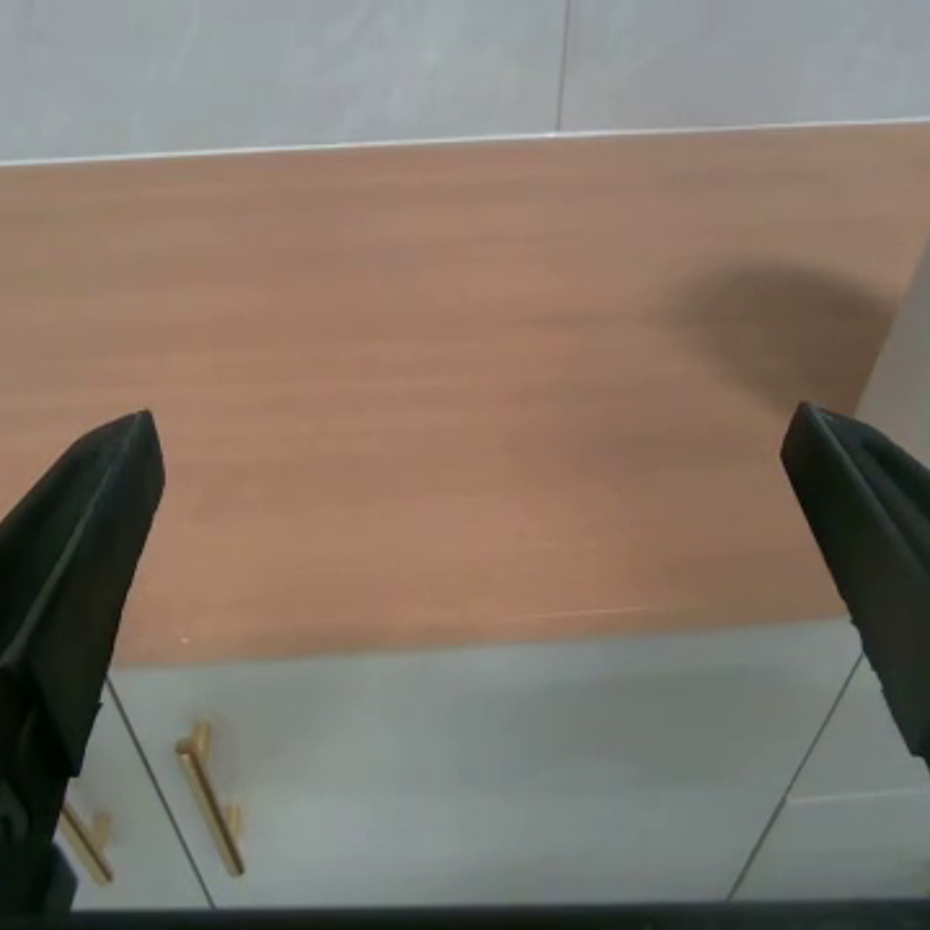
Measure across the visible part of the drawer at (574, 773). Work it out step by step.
Real span ≈ 39.8 cm
Edge pixels: (169, 802), (801, 758)
Span in the image = √((801 - 169)² + (802 - 758)²) = 634 px
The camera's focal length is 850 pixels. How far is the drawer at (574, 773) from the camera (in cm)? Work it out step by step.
Distance = focal length × real span / span in the image = 850 × 39.8 / 634 = 53.4 cm
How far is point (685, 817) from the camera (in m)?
0.598
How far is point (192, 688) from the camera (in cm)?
40.1
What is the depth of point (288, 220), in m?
0.710
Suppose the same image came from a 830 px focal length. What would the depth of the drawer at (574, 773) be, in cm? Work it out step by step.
Distance = focal length × real span / span in the image = 830 × 39.8 / 634 = 52.1 cm
